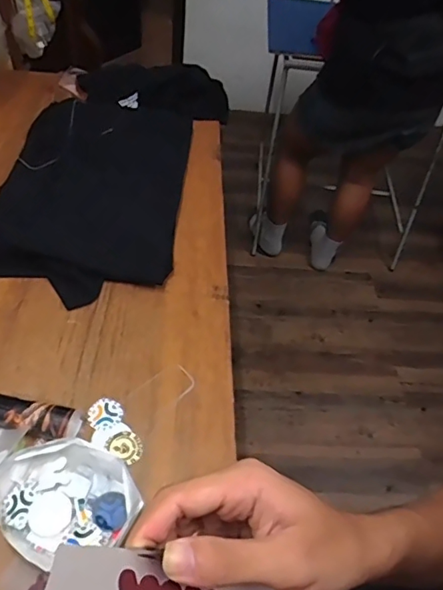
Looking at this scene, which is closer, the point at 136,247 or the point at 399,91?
the point at 136,247

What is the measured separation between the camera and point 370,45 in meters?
1.32

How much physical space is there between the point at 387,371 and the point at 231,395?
1195 mm

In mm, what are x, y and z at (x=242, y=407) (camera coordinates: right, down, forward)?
(71, 380, 1722)

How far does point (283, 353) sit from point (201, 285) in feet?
3.07

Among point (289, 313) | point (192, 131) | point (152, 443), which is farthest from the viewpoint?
point (289, 313)

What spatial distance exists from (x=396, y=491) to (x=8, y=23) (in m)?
1.80

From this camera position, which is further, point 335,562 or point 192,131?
point 192,131

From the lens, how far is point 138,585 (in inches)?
8.50

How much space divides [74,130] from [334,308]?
126.2cm

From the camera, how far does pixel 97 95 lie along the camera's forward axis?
131.4 cm

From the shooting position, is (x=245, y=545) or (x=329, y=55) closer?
(x=245, y=545)

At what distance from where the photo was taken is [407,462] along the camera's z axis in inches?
66.28

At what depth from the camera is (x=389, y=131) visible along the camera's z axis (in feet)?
5.12

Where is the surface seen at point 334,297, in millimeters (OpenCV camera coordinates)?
(465, 10, 2088)

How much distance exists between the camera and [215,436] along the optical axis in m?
0.83

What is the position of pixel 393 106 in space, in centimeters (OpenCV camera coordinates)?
(50.5, -55.3, 148.4)

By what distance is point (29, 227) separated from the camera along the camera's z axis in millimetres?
1000

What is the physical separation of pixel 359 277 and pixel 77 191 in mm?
1461

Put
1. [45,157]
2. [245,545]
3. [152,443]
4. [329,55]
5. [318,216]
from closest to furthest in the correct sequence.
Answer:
[245,545]
[152,443]
[45,157]
[329,55]
[318,216]

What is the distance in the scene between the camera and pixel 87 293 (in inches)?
38.18

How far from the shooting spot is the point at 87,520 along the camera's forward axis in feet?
2.32

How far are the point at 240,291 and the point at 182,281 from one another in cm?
103.3
